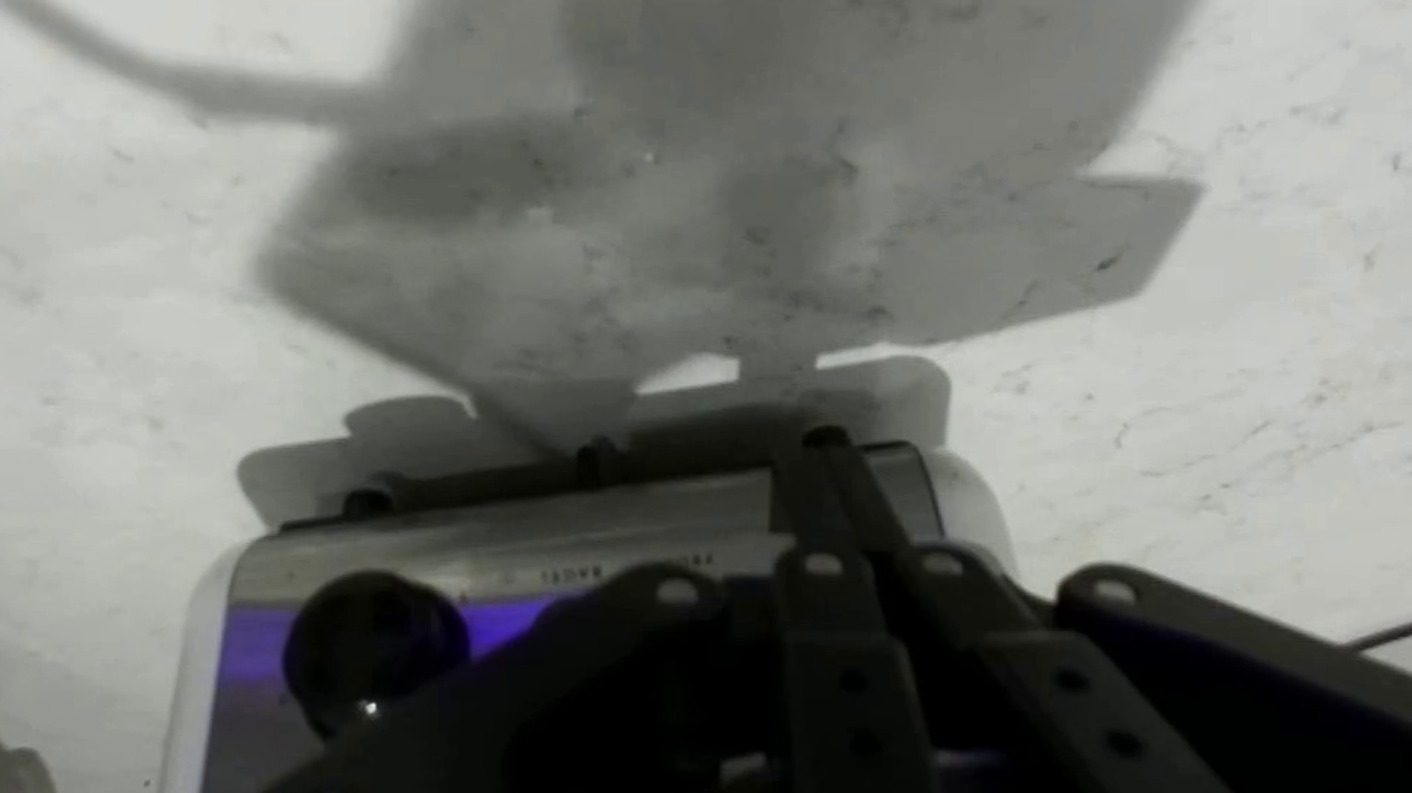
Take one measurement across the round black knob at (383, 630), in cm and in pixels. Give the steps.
Physical span ≈ 2.7 cm
Edges: (288, 684), (444, 596)
Span in the image = √((444 − 288)² + (684 − 596)²) = 179 px
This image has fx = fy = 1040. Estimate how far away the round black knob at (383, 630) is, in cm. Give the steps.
Depth = focal length × physical span ÷ span in the image = 1040 × 2.7 ÷ 179 = 15.7 cm
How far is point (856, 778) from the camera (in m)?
0.083
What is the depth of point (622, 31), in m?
0.142
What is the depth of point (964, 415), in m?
0.232
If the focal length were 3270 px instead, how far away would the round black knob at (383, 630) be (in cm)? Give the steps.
Depth = focal length × physical span ÷ span in the image = 3270 × 2.7 ÷ 179 = 49.3 cm
